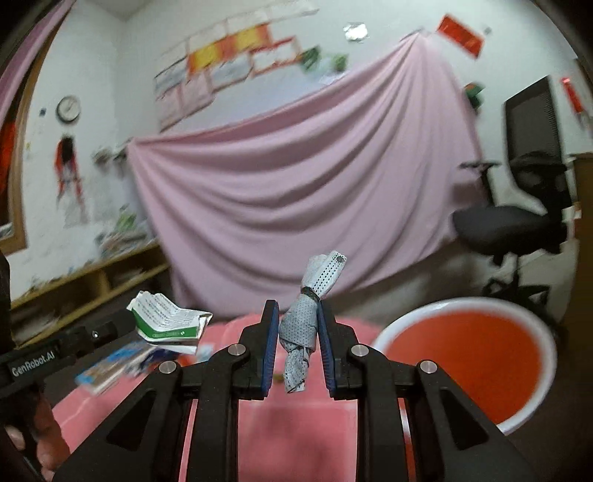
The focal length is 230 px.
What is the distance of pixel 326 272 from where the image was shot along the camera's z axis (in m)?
0.12

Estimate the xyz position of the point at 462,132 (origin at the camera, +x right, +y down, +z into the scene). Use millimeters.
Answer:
(843, -572, 794)

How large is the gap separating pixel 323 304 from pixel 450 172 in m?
1.12

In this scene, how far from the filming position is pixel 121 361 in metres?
0.31

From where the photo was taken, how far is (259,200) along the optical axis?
3.406 ft

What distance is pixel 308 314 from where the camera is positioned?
0.363 ft

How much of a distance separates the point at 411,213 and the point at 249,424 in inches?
39.74

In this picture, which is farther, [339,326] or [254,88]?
[254,88]

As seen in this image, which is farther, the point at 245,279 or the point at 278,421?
the point at 245,279

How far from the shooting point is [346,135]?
0.93 m

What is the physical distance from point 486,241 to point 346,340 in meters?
0.65

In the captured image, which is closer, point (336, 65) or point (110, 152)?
point (336, 65)

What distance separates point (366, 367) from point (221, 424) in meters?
0.05

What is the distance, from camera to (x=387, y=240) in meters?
0.97

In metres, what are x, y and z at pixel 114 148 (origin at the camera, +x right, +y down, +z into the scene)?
(-1.167, -0.643, 1.034)

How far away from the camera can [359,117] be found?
2.971 ft

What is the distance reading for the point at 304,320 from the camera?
109 millimetres

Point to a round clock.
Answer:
(68, 109)

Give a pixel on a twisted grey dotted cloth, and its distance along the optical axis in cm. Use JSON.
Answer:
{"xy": [301, 326], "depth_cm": 10.8}
